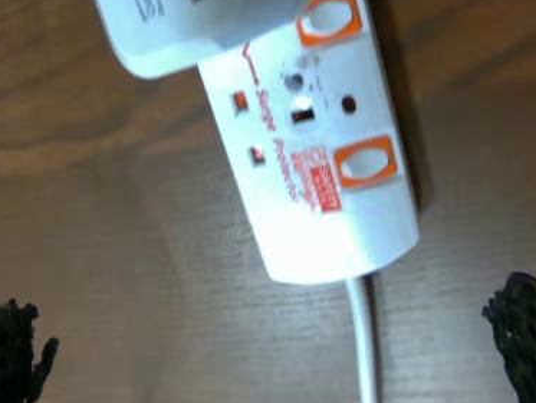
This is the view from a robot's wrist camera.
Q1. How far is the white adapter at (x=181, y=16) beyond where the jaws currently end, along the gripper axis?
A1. 7.3 centimeters

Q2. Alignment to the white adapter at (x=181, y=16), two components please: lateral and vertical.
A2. left 2.0 centimeters, up 5.1 centimeters

